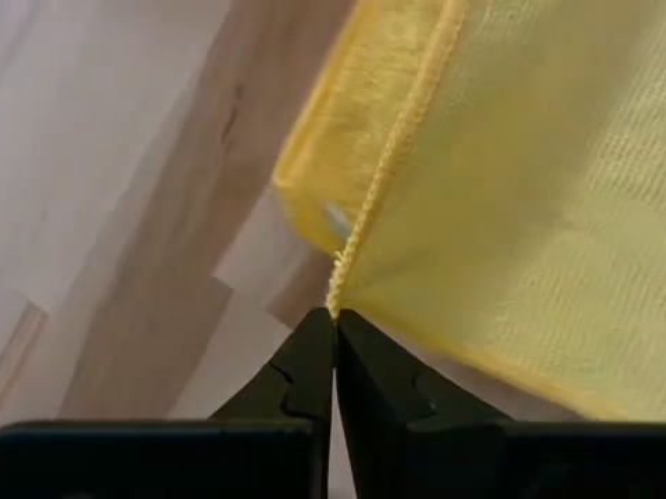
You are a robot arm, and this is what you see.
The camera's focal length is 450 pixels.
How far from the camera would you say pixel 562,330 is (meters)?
0.141

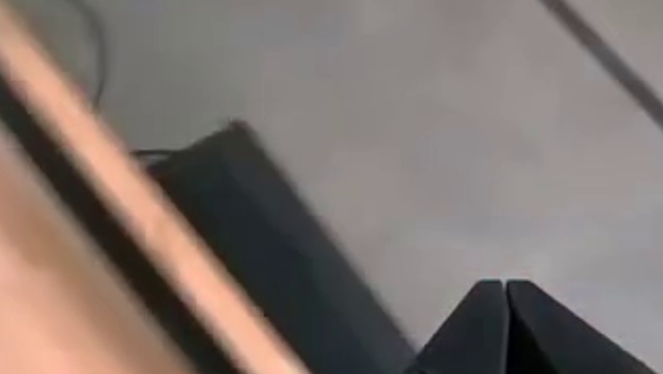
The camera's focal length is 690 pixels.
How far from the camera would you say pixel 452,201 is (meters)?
1.460

